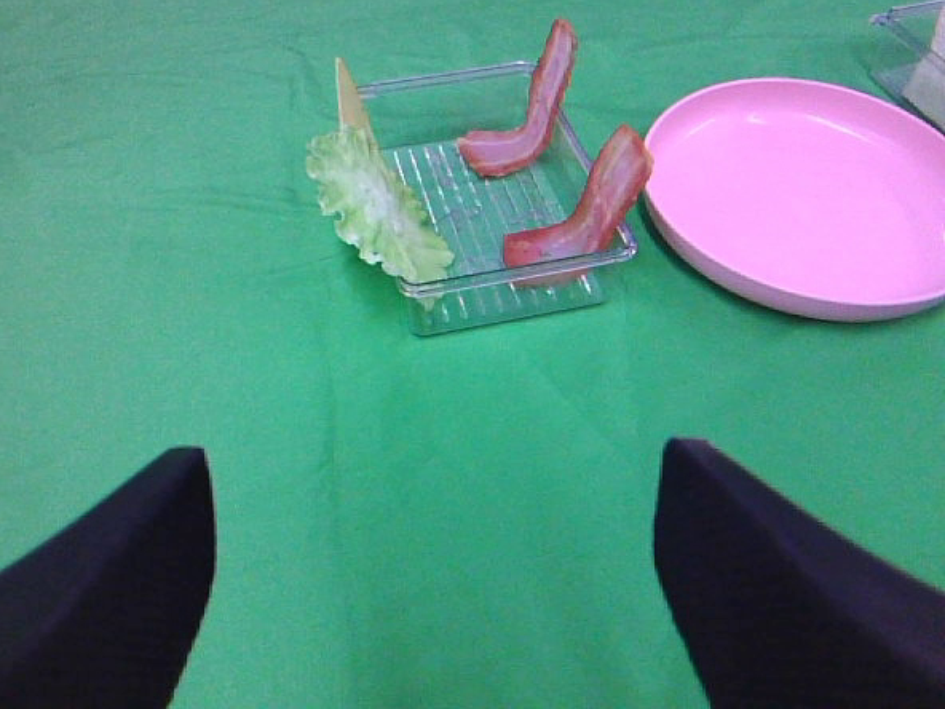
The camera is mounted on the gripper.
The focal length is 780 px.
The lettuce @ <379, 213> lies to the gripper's left.
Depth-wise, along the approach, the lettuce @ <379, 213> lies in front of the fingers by 32 centimetres.
